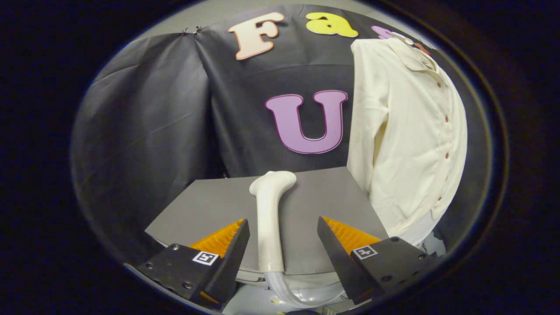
the grey table at (197, 210) depth value (centimetres) ... 27.7
the spot at (274, 257) depth value (centimetres) ... 13.4
the spot at (215, 226) depth value (centimetres) ... 22.7
the spot at (215, 255) depth value (centimetres) ... 6.5
